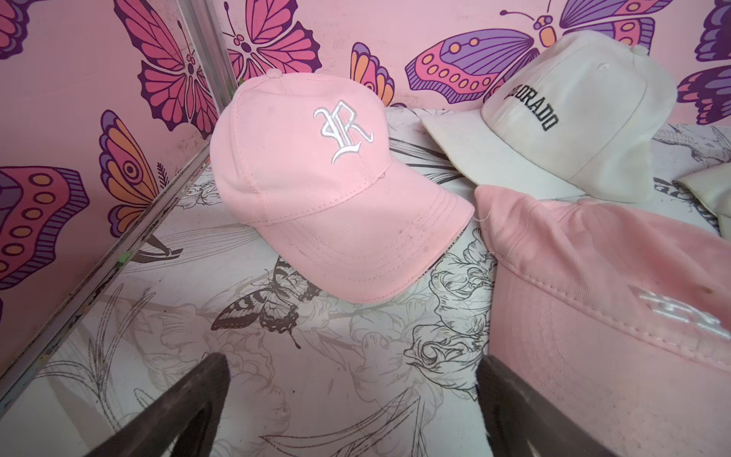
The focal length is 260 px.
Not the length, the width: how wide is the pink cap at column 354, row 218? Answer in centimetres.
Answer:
13.9
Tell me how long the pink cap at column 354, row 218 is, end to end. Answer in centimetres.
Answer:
19.6
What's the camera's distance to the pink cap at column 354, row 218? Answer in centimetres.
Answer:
19.5
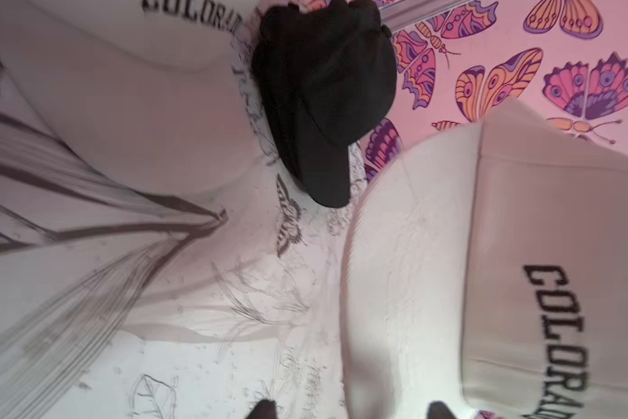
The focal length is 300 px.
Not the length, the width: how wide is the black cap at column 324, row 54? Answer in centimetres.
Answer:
15.2
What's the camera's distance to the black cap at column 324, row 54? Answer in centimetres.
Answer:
29.6
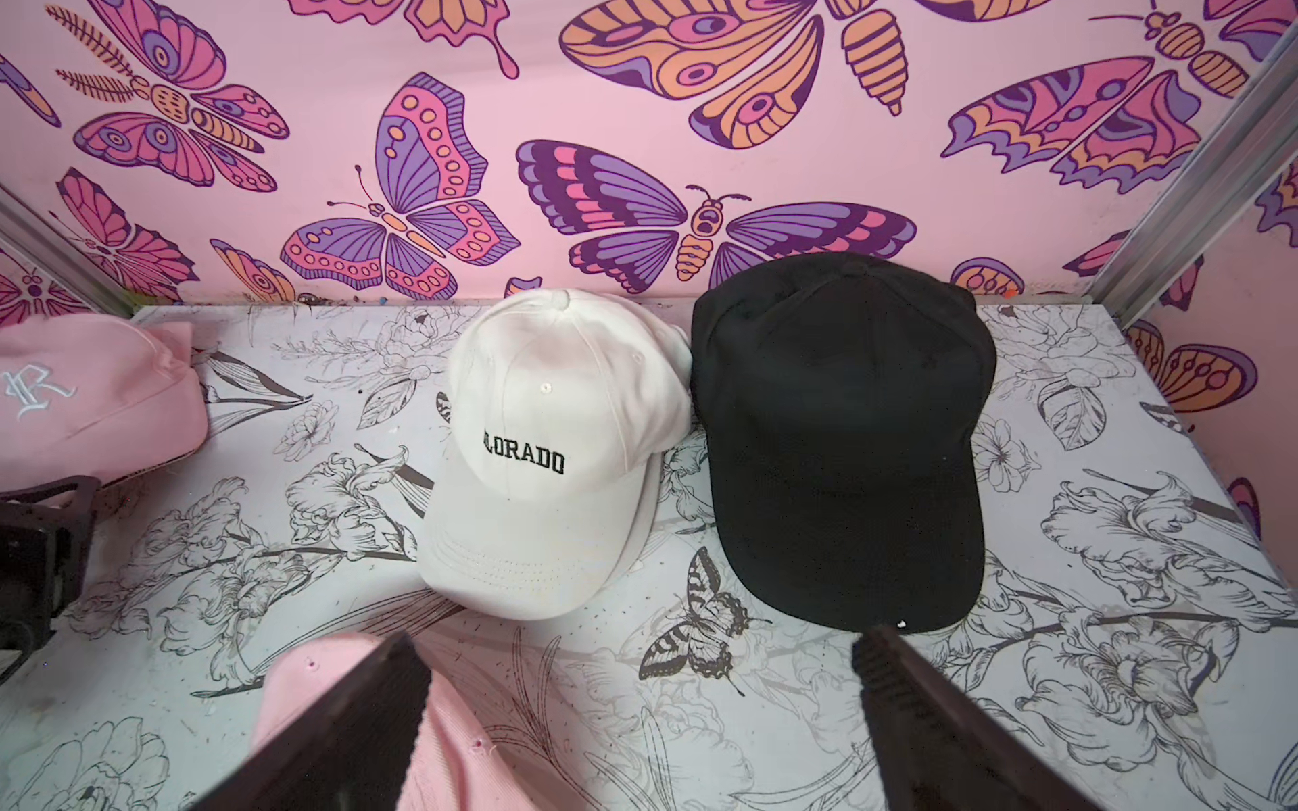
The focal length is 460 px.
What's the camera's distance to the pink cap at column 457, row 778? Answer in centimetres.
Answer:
23.4
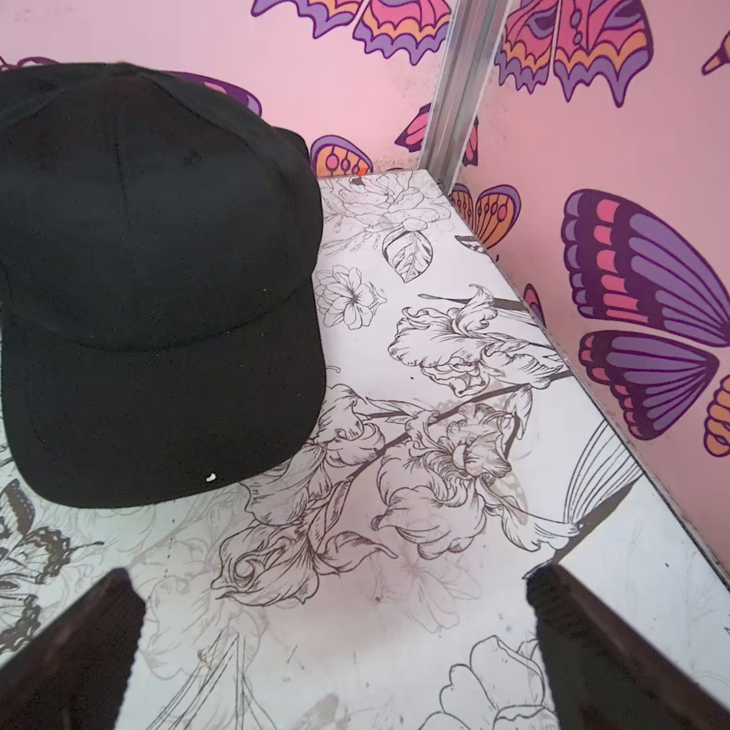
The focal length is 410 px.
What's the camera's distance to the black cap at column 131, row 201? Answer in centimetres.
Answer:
18.2
